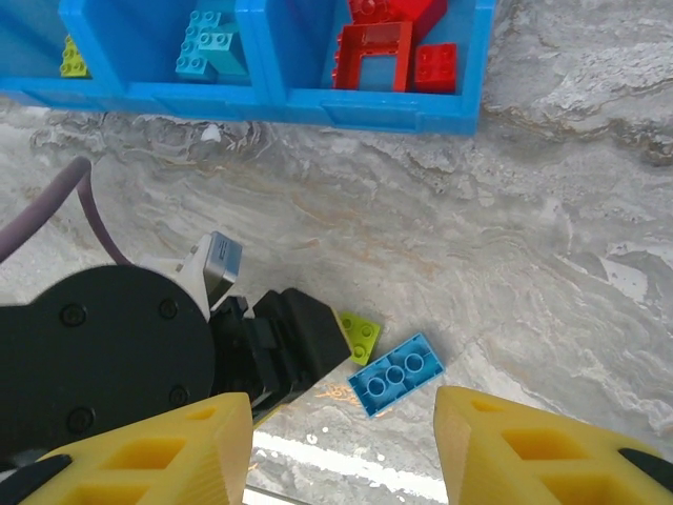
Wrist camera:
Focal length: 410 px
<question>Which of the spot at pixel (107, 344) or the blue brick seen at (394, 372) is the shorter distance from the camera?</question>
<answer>The spot at pixel (107, 344).</answer>
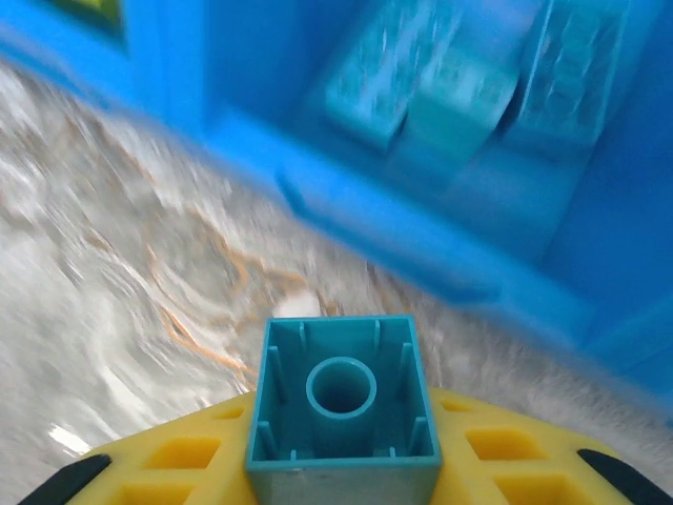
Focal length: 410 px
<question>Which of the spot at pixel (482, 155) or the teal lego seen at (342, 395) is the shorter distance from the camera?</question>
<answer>The teal lego seen at (342, 395).</answer>
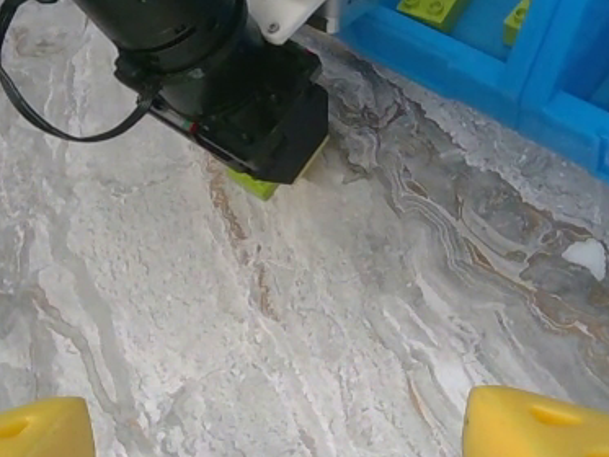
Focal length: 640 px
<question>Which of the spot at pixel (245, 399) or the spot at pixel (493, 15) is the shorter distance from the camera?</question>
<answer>The spot at pixel (245, 399).</answer>
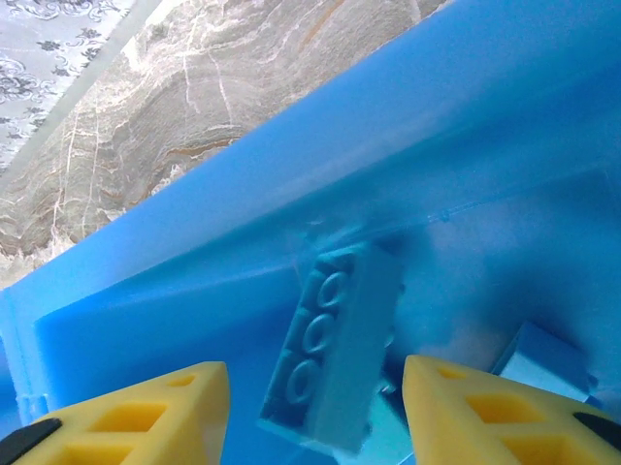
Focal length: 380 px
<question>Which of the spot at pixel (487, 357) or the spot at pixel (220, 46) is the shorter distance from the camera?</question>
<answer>The spot at pixel (487, 357).</answer>
